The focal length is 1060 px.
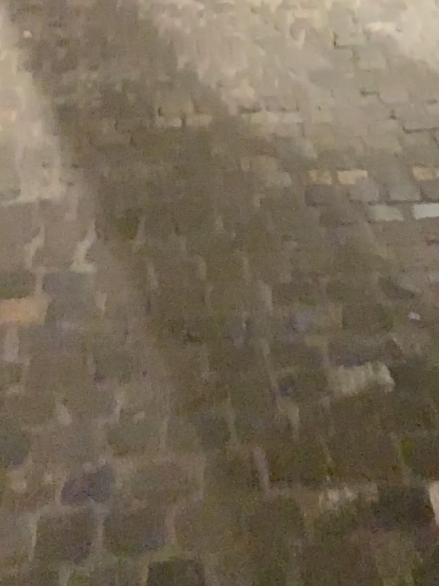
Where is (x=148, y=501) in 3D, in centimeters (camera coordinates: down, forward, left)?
(32, 173, 11)

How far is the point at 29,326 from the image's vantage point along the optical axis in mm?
2142

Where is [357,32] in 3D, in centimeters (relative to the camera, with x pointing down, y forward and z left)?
(-89, 356, -47)

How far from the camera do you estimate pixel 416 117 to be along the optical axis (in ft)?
9.55

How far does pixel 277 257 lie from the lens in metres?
2.30

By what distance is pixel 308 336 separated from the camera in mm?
2058

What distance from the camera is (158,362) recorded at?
6.63ft

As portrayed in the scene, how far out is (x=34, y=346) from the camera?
2.08m

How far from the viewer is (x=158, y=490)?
174 centimetres

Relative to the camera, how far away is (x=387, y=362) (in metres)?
1.98

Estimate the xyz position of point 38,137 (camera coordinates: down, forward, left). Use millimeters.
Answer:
(-427, 2929, 497)

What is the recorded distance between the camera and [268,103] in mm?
3060
